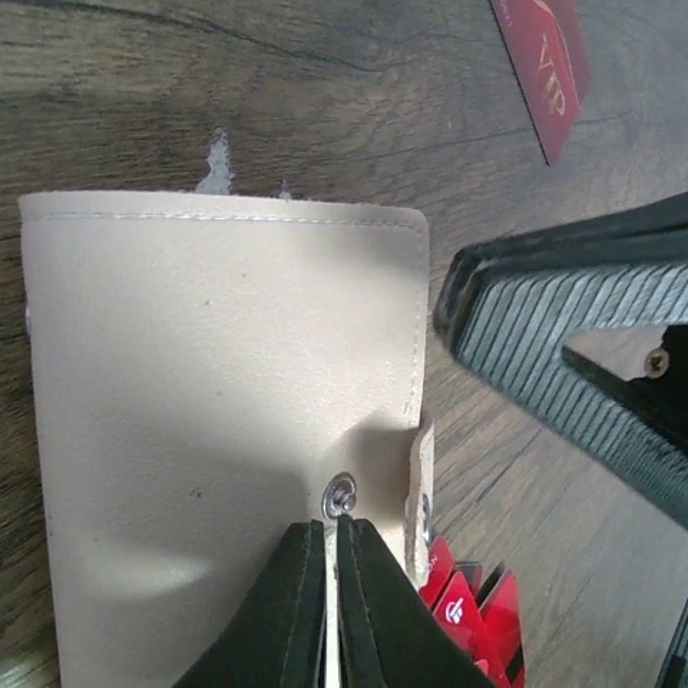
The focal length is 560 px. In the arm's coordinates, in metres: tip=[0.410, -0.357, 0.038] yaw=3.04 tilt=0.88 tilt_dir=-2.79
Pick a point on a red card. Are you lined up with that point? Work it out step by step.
Red card: pixel (541, 29)
Where the gripper would land if lowered straight down: (322, 549)
Error right in the image ≈ 0.130 m
Error up in the image ≈ 0.134 m
Image right, in the arm's axes = (cos(yaw), sin(yaw)) = (cos(3.04), sin(3.04)) = (-0.995, 0.101)
Image up, in the arm's axes = (-sin(yaw), cos(yaw)) = (-0.101, -0.995)
Move = error right · image right + error up · image up = 0.130 · (-0.995, 0.101) + 0.134 · (-0.101, -0.995) = (-0.143, -0.120) m
Goal = tip + move = (0.410, -0.357) + (-0.143, -0.120) = (0.267, -0.477) m
Distance to move = √((-0.143)² + (-0.120)²) = 0.187 m
Lined up (within 0.02 m)? 0.187 ≥ 0.02, so no
